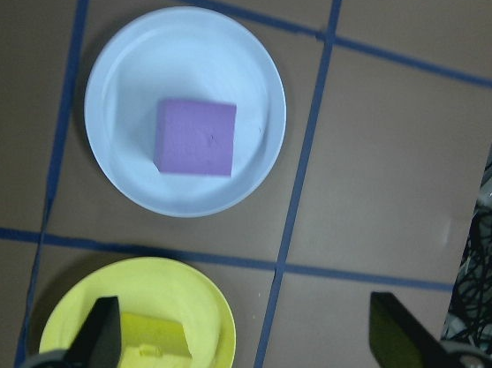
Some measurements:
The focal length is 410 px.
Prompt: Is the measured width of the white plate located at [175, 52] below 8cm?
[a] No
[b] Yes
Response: a

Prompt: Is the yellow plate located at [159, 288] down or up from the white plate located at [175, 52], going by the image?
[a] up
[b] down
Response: b

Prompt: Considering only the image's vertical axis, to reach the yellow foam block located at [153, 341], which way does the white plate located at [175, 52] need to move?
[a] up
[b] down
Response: b

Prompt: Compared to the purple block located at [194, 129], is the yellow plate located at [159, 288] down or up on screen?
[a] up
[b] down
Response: b

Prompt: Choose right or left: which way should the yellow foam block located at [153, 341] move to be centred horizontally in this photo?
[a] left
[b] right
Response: b

